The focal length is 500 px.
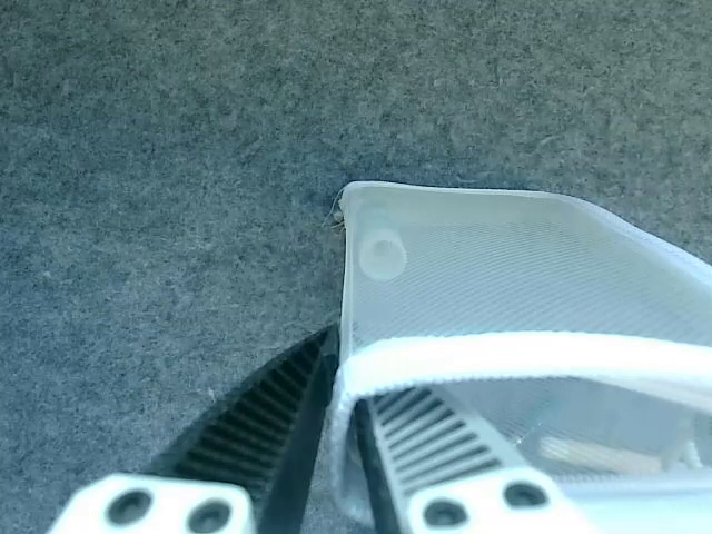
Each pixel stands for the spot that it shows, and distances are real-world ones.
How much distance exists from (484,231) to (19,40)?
0.264 m

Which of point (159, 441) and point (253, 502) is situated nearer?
point (253, 502)

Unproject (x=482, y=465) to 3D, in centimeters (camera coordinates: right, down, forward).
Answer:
(1.9, 3.2, 8.2)

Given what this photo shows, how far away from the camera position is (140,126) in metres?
0.268

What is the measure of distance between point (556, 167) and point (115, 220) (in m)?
0.240

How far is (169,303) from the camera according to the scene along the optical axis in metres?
0.268

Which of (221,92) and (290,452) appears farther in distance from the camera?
(221,92)

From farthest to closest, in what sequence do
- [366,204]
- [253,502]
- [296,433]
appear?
[366,204] > [296,433] > [253,502]

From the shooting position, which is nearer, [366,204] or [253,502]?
[253,502]

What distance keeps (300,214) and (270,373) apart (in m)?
0.168

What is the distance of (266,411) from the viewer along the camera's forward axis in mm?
101

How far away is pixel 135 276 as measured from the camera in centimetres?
26.7

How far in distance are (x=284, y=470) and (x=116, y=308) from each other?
212 millimetres

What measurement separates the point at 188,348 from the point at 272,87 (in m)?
0.147

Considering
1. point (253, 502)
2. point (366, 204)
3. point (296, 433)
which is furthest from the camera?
point (366, 204)

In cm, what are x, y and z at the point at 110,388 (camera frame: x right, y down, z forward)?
(-13.3, 6.3, 26.5)

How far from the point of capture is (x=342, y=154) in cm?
27.4

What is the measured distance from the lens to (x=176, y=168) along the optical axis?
0.269 meters

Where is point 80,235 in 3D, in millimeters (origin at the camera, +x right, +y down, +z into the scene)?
(-149, -17, 266)

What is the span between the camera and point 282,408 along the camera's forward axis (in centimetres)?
10.3

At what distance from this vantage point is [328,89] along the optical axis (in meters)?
0.274

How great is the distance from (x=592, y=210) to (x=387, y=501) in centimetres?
23.7

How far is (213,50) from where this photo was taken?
0.270 metres
